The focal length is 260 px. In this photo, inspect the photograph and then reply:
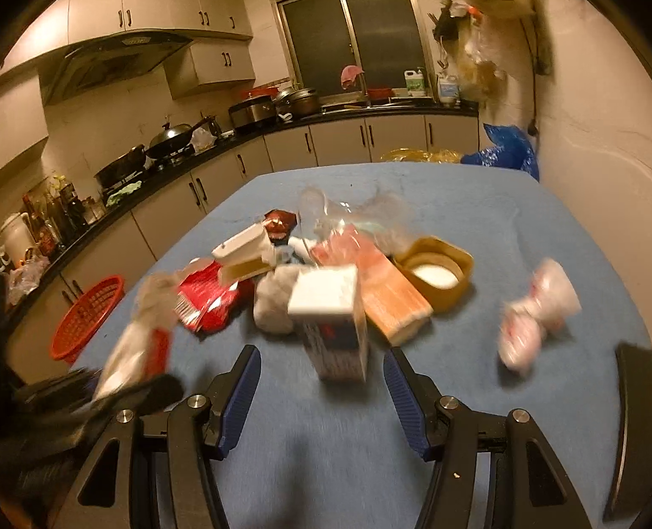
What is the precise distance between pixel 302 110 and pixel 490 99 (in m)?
1.374

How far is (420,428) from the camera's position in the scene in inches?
2.51

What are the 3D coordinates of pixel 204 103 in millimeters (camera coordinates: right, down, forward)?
(-993, -1365, 1676)

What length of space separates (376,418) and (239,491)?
103mm

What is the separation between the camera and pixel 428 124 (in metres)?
1.317

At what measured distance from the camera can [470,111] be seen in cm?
118.4

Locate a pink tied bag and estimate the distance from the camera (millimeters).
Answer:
(536, 312), 141 millimeters

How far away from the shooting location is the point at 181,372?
0.194 metres

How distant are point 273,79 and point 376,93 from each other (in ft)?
2.975

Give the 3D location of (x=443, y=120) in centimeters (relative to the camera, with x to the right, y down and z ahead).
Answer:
(70.4, -87.4, 126.9)

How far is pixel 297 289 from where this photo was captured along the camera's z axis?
0.462ft

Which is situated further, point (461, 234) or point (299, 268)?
point (461, 234)

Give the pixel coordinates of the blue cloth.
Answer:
(474,212)

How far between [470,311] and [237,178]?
1537 mm

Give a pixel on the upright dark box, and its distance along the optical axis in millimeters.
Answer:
(333, 324), 131 millimeters

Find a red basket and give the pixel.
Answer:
[89,316]

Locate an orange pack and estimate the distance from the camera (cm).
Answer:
[386, 292], 19.2 cm

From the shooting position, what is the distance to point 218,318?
0.758 ft

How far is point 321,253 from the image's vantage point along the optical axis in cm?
21.8

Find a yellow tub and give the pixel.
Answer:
(436, 278)

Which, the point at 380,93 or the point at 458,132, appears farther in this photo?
the point at 380,93

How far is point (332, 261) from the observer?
0.695 ft

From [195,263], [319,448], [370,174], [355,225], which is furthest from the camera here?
[370,174]
